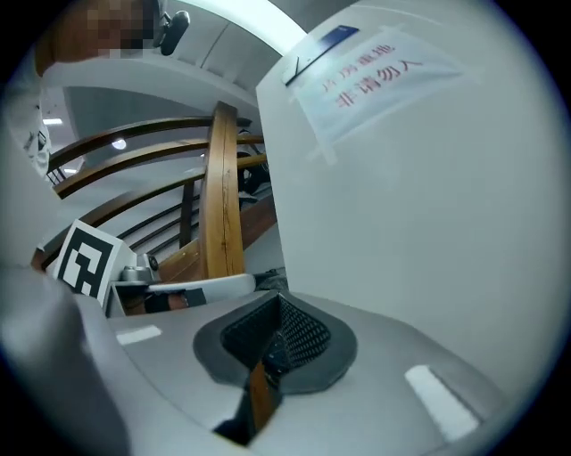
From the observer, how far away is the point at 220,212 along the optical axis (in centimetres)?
54.9

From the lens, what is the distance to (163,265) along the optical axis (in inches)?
17.09

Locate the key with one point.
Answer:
[260,392]

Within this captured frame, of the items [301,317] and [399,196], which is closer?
[301,317]

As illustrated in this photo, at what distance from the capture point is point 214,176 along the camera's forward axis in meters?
0.600

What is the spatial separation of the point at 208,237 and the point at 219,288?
44.4cm

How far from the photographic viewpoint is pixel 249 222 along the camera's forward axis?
80.2 centimetres

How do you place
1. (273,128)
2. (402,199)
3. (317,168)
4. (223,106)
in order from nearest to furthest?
(402,199) → (317,168) → (273,128) → (223,106)

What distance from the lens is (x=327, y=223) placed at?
0.212m

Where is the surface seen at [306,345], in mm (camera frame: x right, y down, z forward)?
(13, 73, 66)

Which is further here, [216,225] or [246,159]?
[246,159]

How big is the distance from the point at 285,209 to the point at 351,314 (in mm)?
236

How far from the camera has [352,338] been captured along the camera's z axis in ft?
0.147

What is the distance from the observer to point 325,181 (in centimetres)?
22.1

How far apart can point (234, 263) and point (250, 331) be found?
0.468m

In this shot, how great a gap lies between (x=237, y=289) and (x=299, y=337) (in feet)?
0.215

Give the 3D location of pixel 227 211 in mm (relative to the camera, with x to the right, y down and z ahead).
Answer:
(-259, -65, 568)

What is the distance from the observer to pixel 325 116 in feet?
0.721
